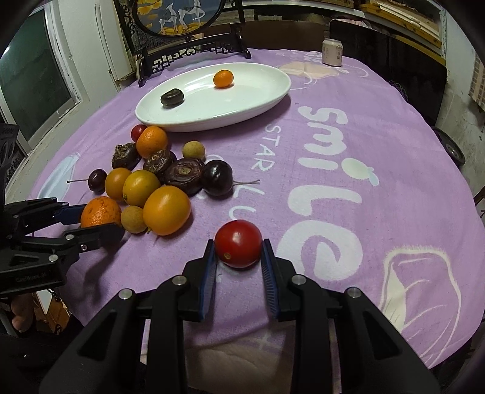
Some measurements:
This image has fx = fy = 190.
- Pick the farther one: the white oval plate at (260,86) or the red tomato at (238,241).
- The white oval plate.
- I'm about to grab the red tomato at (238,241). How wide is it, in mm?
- 28 millimeters.
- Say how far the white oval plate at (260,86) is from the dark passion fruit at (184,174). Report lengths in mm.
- 230 millimeters.
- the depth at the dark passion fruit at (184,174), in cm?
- 16.1 centimeters.
